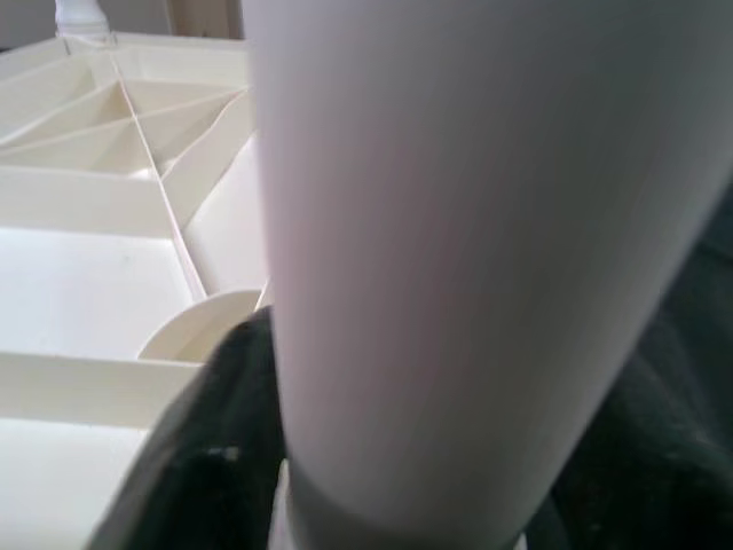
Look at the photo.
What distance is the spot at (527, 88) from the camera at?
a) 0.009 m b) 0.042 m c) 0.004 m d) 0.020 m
b
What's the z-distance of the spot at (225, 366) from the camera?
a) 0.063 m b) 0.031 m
a
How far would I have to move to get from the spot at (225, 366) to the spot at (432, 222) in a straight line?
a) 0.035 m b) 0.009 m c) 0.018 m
a
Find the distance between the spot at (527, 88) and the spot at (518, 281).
0.020 m
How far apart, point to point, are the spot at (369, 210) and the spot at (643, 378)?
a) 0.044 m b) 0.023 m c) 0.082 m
a
